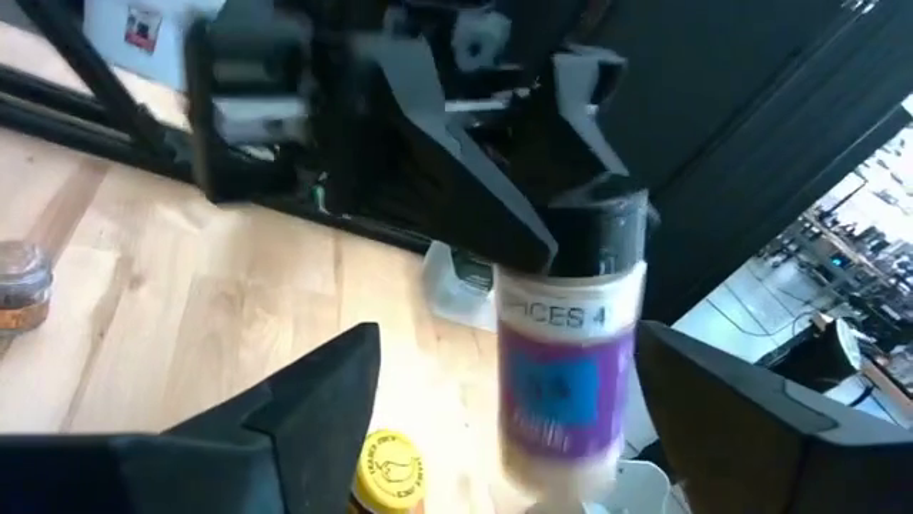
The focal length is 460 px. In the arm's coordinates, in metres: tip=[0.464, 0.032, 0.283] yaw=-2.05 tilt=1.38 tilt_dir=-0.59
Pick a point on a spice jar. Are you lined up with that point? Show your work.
Spice jar: pixel (569, 359)
Where the gripper would land, going straight down: below the image
Error right in the image ~ 0.027 m
Error up in the image ~ 0.012 m
Image right, in the arm's axes = (cos(yaw), sin(yaw)) = (cos(-2.05), sin(-2.05)) = (-0.461, -0.887)
Image up, in the arm's axes = (-sin(yaw), cos(yaw)) = (0.887, -0.461)
Move = error right * image right + error up * image up = 0.027 * (-0.461, -0.887) + 0.012 * (0.887, -0.461) = (-0.002, -0.029) m
Target = tip + move = (0.464, 0.032) + (-0.002, -0.029) = (0.462, 0.003) m
Length of the move = sqrt((-0.002)**2 + (-0.029)**2) = 0.029 m
Lined up (within 0.02 m)? 0.029 >= 0.02, so no
